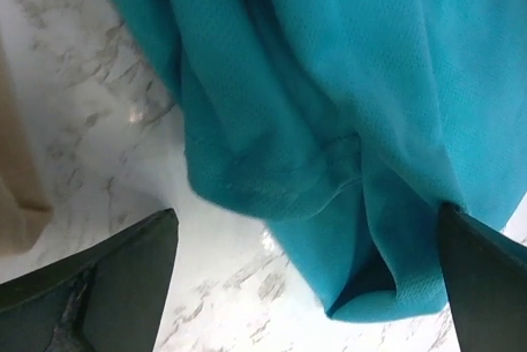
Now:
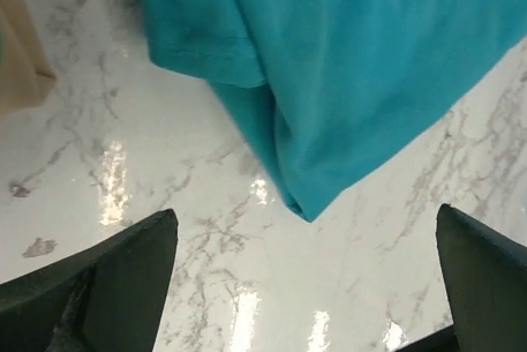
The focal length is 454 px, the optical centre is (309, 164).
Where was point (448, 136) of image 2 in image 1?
hidden
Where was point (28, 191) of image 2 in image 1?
hidden
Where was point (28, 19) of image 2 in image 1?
[26, 144]
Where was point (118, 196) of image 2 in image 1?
hidden
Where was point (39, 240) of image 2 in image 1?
out of view
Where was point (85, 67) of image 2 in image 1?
[90, 193]
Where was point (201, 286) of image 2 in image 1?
out of view
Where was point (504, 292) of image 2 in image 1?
on the gripper
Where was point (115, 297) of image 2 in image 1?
on the gripper
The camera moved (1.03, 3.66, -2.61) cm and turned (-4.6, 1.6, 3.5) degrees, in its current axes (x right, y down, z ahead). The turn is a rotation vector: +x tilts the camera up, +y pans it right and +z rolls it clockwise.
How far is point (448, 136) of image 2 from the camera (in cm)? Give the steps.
Match in image 1: hidden, so can't triangulate
Depth by eye ≈ 31.3 cm
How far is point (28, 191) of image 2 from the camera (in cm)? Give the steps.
Match in image 1: hidden, so can't triangulate
Depth by eye ≈ 16.2 cm
